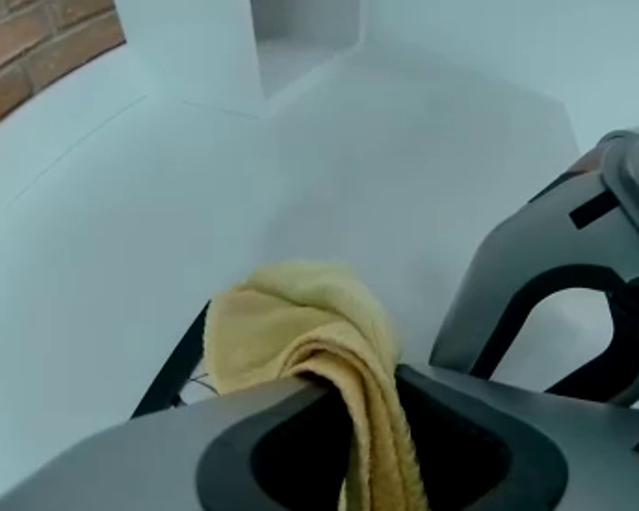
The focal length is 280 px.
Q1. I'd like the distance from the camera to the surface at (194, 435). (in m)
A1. 0.061 m

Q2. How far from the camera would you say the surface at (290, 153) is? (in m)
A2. 0.245 m

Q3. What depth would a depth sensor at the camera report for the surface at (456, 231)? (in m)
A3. 0.183 m

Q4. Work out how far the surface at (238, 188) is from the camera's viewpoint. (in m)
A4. 0.222 m

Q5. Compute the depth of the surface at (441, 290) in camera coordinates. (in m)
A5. 0.159 m

